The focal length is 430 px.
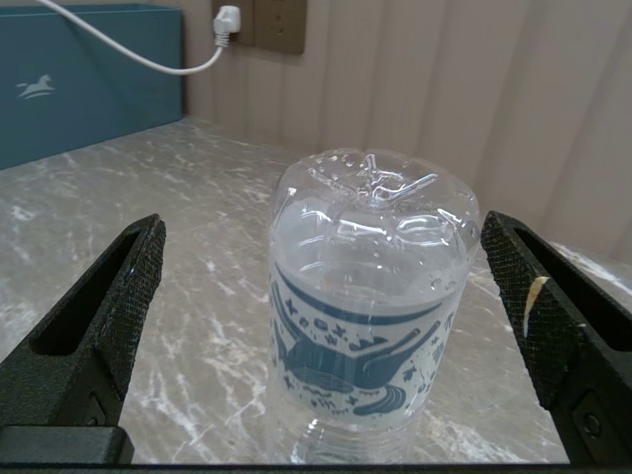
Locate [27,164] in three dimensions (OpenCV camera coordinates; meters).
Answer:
(-0.388, -0.098, 0.548)

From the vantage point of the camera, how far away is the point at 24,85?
51.4 cm

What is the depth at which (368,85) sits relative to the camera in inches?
21.79

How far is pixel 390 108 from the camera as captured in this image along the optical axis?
21.69 inches

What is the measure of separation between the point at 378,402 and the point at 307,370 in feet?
0.085

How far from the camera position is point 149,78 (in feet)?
2.181

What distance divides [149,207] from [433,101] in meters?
0.356

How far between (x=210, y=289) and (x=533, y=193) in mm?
372

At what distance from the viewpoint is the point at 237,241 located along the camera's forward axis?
1.444ft

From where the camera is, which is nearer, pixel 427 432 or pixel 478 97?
pixel 427 432

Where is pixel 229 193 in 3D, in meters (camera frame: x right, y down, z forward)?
(-0.109, -0.054, 0.530)

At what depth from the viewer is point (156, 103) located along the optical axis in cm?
69.1

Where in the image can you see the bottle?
(370, 290)

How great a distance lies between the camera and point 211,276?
38.7cm

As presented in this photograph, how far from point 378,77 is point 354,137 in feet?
0.286

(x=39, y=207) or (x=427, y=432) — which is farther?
(x=39, y=207)

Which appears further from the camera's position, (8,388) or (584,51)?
(584,51)

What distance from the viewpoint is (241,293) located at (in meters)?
0.370
